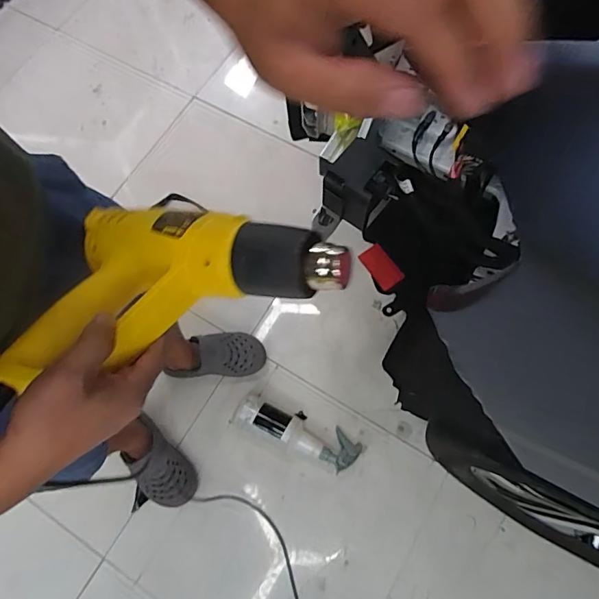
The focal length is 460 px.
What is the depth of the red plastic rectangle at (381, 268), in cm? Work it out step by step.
Endpoints: (365, 249), (395, 286)
Real size ≈ 10.4 cm
Apparent size = √((395 − 365)² + (286 − 249)²) = 48 px
Distance = focal length × real size / apparent size = 460 × 10.4 / 48 = 99.7 cm
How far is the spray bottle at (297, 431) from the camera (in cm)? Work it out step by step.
Endpoints: (240, 405), (357, 459)
Real size ≈ 31.4 cm
Apparent size = √((357 − 240)² + (459 − 405)²) = 129 px
Distance = focal length × real size / apparent size = 460 × 31.4 / 129 = 112.0 cm
